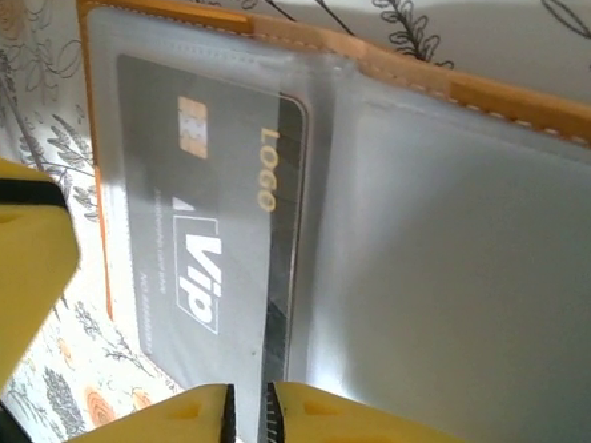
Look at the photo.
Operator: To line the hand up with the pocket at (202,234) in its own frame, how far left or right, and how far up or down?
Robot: Left 1.0 cm and up 2.2 cm
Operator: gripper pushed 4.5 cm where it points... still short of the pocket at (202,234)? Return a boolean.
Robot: False
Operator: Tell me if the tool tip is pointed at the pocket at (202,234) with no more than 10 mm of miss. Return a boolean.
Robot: False
